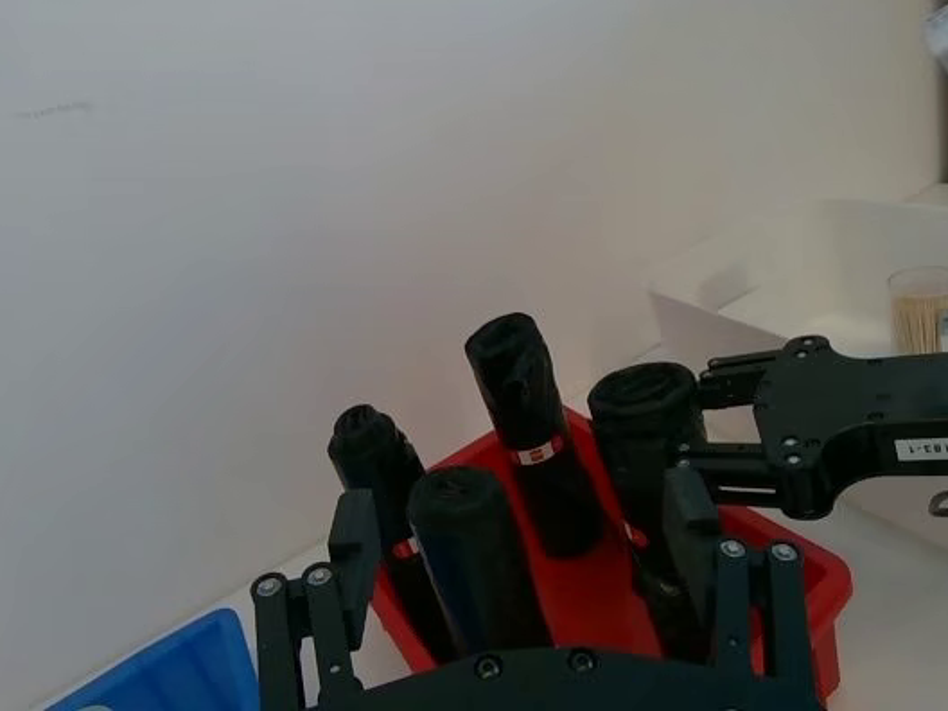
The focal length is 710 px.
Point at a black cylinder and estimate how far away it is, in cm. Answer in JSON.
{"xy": [510, 359], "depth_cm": 39.5}
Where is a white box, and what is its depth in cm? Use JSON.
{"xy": [805, 270], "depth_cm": 60.8}
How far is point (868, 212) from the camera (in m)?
0.55
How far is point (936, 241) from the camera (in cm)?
51.1
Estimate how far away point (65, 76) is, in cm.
41.7
